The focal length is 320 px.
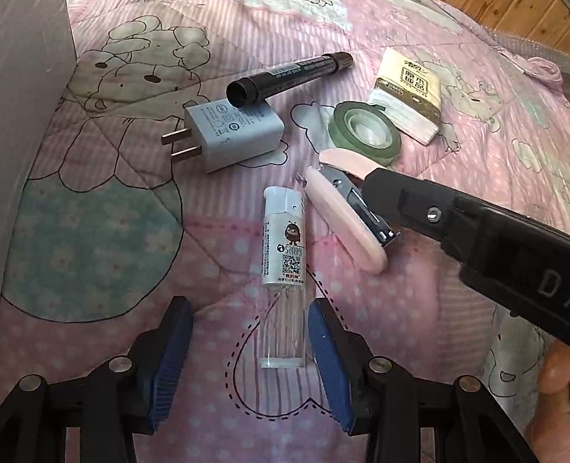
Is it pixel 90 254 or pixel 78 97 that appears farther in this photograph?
pixel 78 97

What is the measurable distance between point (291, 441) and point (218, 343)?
5.3cm

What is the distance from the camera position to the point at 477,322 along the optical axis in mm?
159

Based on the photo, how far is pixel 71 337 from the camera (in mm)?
100

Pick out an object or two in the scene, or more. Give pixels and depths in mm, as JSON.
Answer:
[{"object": "little bottle", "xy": [284, 271], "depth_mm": 131}, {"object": "bed", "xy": [480, 164], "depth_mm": 223}]

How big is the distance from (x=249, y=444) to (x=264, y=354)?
0.039 metres

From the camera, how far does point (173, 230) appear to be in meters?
0.131

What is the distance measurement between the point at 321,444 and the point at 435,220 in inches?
3.96

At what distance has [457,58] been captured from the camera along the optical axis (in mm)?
319

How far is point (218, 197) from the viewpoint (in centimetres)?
14.4

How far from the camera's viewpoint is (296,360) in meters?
0.124

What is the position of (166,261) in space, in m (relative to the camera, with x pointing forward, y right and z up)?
(0.125, -0.050, -0.013)

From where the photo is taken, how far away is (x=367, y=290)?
0.147m

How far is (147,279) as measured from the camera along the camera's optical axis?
11.9cm

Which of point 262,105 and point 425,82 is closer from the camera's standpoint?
point 262,105

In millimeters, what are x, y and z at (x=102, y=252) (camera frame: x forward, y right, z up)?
(117, -77, -9)

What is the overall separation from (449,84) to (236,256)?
0.287 m

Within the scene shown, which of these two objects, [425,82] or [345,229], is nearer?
[345,229]
